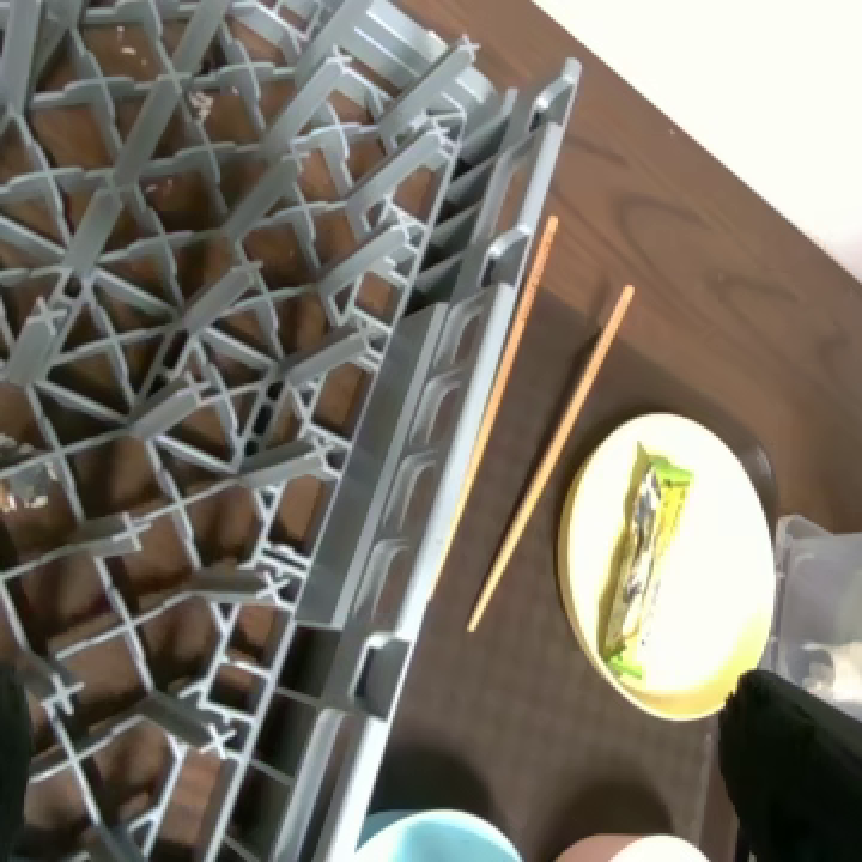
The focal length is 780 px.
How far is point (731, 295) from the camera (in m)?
0.587
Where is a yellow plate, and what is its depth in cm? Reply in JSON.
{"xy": [717, 563], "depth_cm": 52.0}
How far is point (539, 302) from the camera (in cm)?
48.2
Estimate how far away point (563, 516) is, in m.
0.454
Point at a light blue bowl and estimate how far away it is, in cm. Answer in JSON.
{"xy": [403, 827], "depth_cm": 34.3}
